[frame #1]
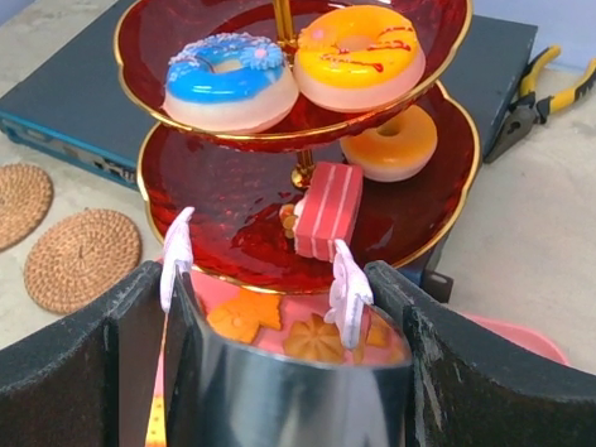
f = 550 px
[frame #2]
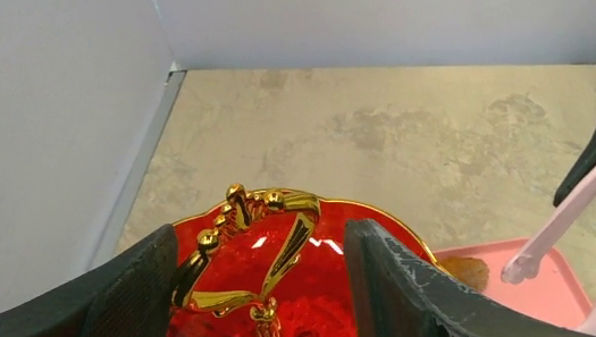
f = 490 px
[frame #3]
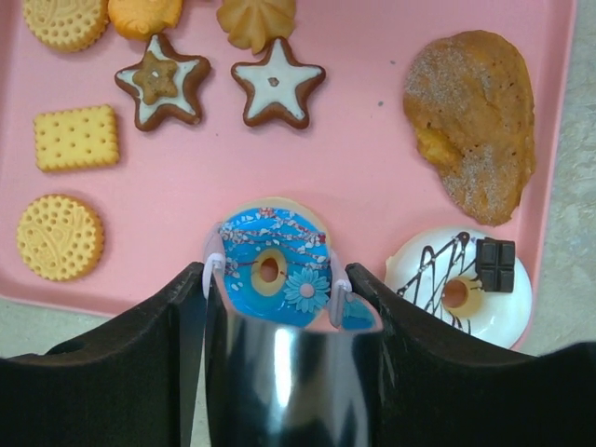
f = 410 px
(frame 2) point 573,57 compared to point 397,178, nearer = point 397,178
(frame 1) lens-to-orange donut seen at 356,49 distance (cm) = 27.7
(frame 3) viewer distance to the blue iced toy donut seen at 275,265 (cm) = 17.5
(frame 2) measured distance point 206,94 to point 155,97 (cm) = 8.2
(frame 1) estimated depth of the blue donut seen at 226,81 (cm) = 26.5
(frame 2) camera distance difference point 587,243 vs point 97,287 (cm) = 43.5
